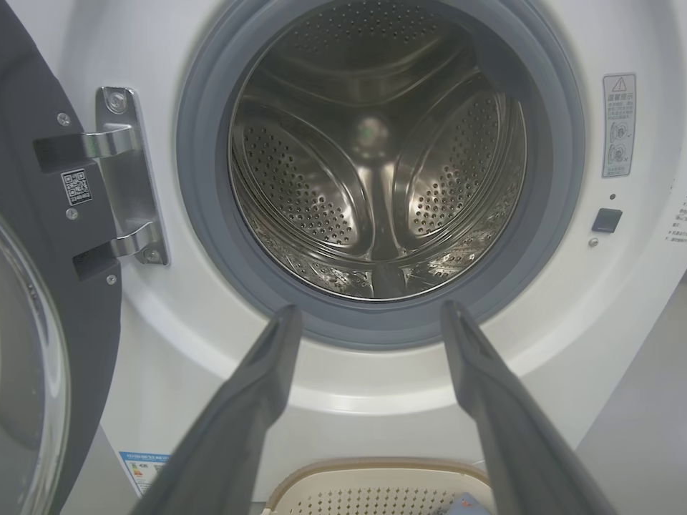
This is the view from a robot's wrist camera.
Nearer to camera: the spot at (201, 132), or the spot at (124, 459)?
The spot at (201, 132).
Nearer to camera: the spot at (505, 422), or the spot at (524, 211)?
The spot at (505, 422).
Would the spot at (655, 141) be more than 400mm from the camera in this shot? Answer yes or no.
No.
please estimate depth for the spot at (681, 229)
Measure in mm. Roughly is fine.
About 272mm.
